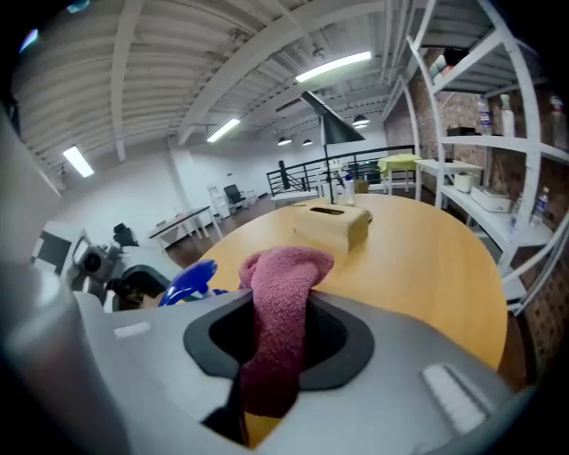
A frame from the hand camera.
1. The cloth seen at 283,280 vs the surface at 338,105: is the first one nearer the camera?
yes
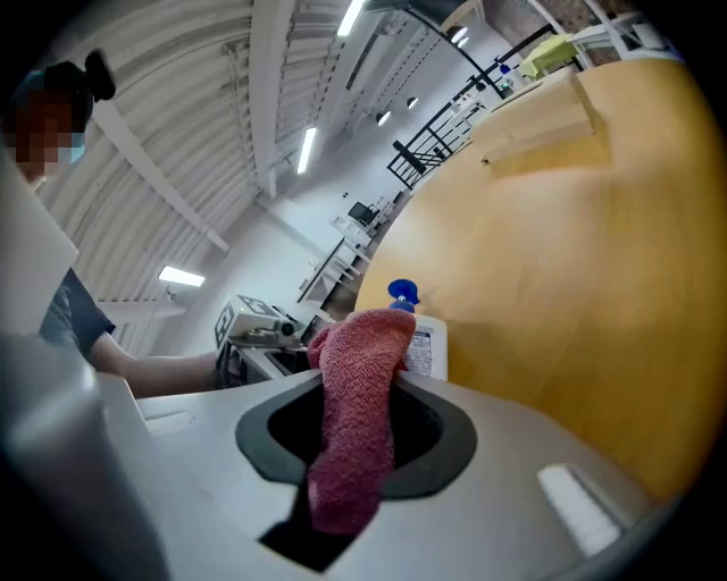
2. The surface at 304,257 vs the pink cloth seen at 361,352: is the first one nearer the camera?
no
